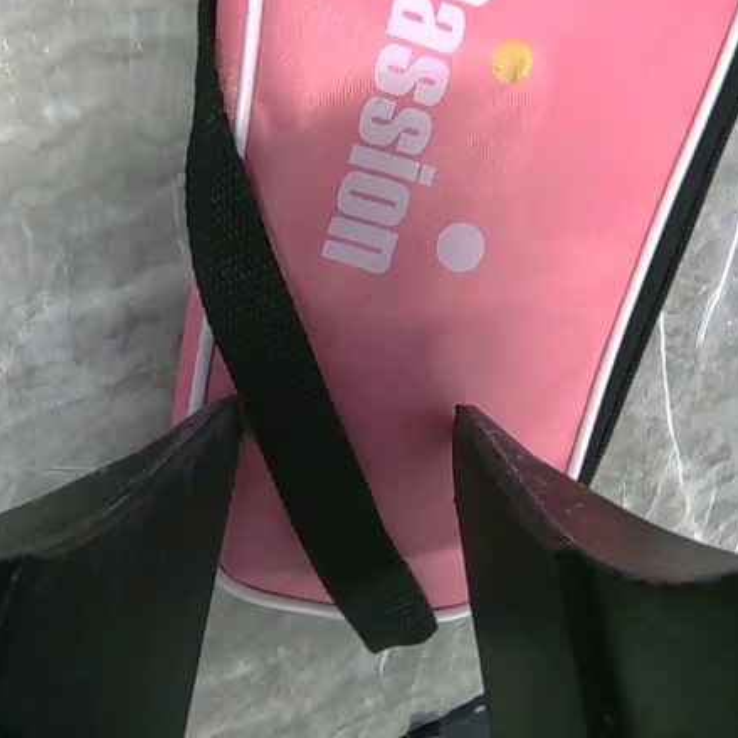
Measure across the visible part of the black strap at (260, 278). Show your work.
Real size ≈ 14.6 cm
Edges: (196, 72), (377, 650)
Size in pixels = √((377 - 196)² + (650 - 72)²) = 606 px
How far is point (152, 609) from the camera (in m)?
0.09
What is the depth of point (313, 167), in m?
0.14
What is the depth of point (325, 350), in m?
0.14
